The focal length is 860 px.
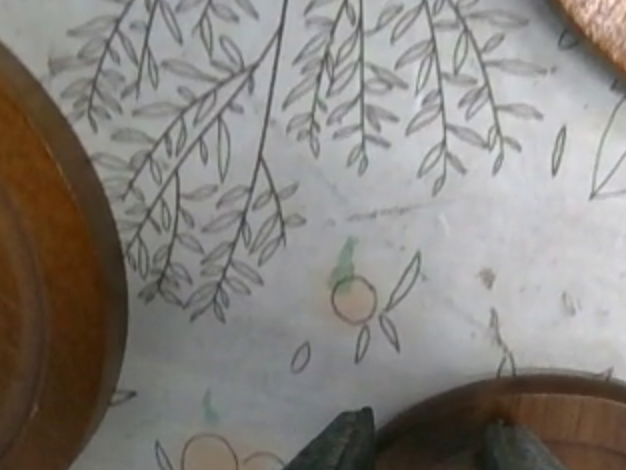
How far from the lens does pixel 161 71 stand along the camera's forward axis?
5.71 inches

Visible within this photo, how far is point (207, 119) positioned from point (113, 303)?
35 mm

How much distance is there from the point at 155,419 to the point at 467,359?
0.191 feet

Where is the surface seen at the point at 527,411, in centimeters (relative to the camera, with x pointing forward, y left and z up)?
(14.5, -3.7, -3.1)

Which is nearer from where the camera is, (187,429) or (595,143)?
(595,143)

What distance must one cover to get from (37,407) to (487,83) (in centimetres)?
9.3

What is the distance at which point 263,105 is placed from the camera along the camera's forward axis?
0.144 meters

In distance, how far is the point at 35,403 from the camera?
0.153m

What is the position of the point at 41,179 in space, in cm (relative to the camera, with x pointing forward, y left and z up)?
(14.3, 4.2, 0.8)

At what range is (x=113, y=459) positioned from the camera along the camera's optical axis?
164mm

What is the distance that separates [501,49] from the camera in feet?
0.446

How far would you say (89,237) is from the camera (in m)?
0.145

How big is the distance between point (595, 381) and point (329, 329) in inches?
1.89

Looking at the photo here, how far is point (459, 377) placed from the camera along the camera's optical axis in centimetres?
15.0

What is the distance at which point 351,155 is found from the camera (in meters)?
0.143

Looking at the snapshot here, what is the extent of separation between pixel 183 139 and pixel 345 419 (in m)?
0.053

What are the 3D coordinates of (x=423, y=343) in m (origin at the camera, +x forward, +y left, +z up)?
(0.149, -0.019, -0.019)

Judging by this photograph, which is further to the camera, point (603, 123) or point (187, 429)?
point (187, 429)

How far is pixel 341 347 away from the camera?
15.2 centimetres

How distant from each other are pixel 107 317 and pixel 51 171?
0.082 feet
